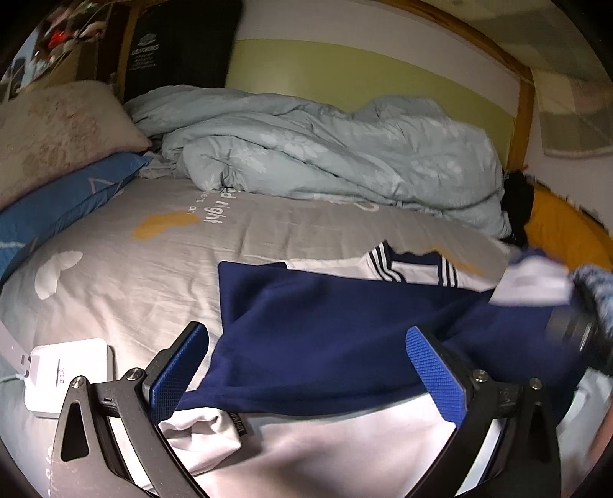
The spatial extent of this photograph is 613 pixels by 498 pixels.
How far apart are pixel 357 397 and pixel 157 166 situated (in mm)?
788

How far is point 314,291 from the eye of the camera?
287mm

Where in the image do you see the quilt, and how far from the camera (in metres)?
[326,153], 0.521 metres

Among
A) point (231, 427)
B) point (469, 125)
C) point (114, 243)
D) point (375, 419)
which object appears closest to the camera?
point (231, 427)

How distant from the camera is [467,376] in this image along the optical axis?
0.061 meters

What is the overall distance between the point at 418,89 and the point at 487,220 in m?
0.625

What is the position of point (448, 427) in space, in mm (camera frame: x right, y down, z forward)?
(135, 162, 147)

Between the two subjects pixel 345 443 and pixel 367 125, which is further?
pixel 367 125

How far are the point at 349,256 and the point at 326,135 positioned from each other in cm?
41.7

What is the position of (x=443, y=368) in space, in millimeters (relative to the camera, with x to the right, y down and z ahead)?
(53, 43, 72)

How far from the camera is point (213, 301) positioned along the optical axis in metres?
0.264

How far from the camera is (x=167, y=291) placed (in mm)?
259

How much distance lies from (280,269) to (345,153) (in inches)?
15.10

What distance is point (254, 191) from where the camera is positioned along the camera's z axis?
0.559 m

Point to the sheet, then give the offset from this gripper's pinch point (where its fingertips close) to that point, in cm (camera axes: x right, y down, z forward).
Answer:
(153,268), offset (-21.7, -1.6, 15.7)

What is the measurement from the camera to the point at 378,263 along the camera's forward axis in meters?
0.369

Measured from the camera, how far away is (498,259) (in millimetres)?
457

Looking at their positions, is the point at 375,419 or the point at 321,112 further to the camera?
the point at 321,112

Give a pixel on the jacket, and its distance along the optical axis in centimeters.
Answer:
(345,330), 24.8 centimeters

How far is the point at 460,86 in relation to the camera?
687 mm
